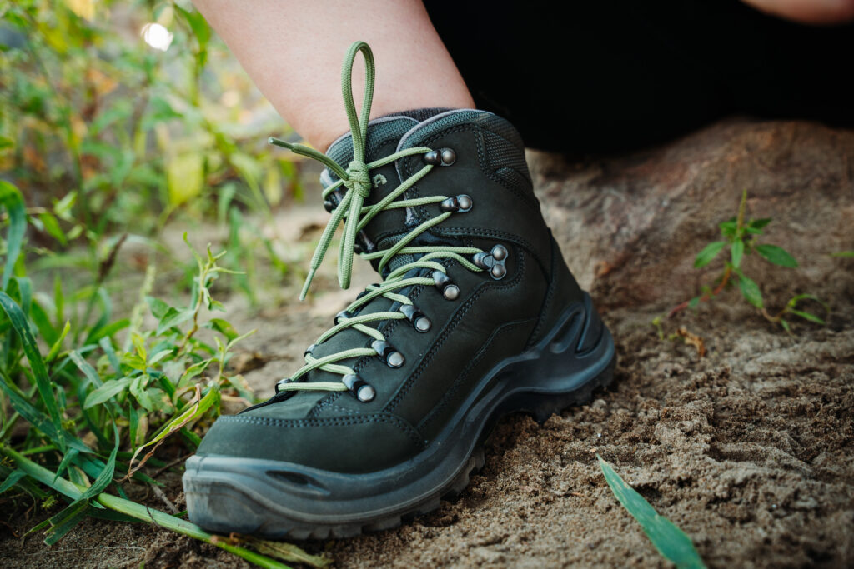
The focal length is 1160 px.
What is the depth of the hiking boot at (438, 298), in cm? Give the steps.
Edges: (354, 43), (354, 535)
Real size ≈ 24.7 cm
Size in pixels = 535 - 43 = 492 px
Depth = focal length * real size / size in pixels = 1160 * 24.7 / 492 = 58.2 cm
